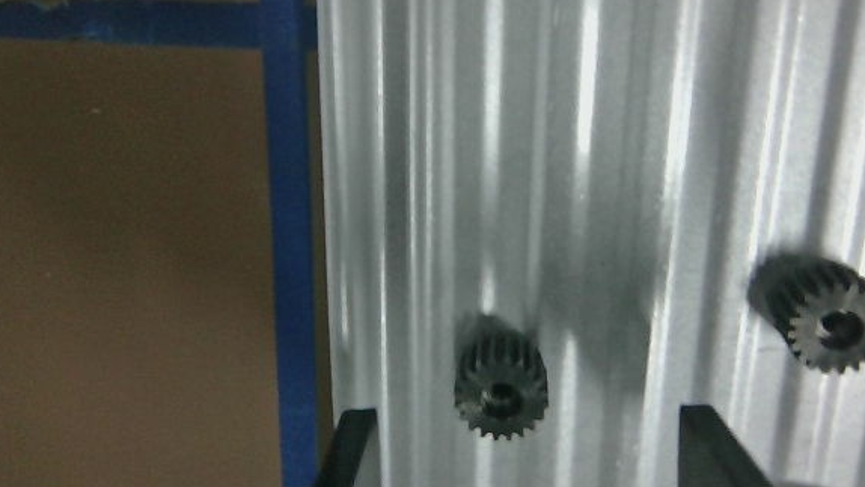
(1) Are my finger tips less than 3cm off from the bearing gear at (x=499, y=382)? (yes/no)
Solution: yes
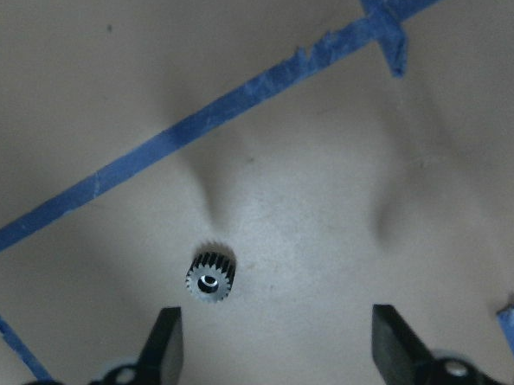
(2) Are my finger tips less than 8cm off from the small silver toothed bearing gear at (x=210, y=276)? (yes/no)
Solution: yes
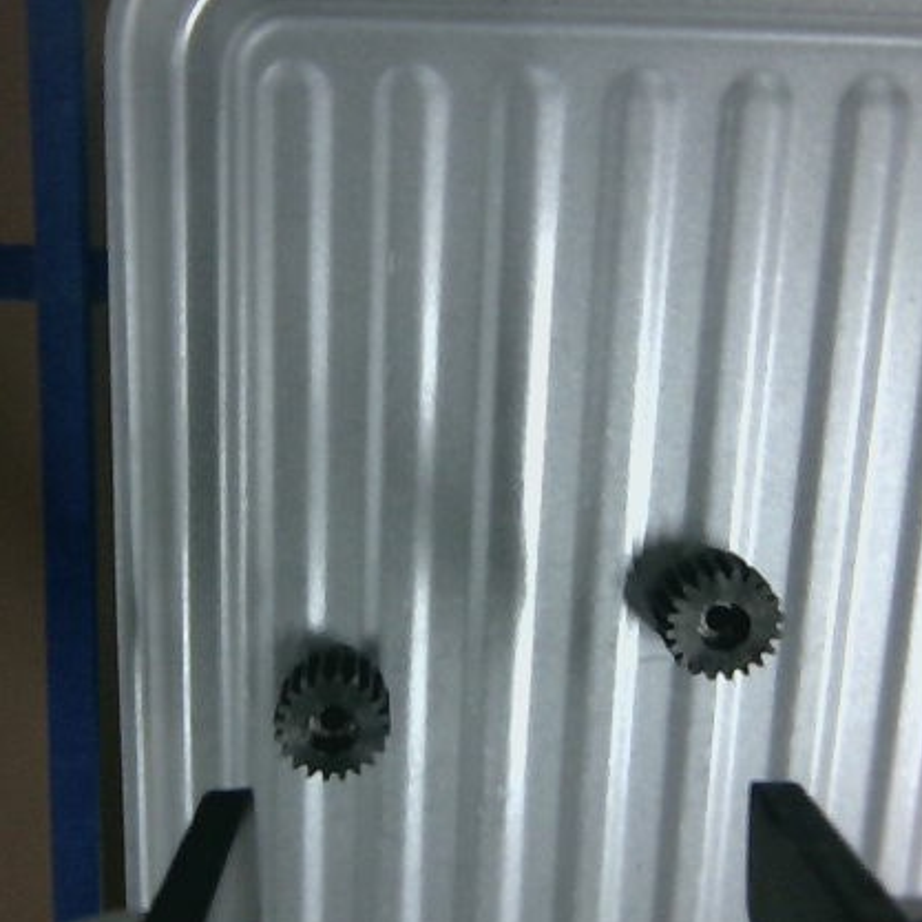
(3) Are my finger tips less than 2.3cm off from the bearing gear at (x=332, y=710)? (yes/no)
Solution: no
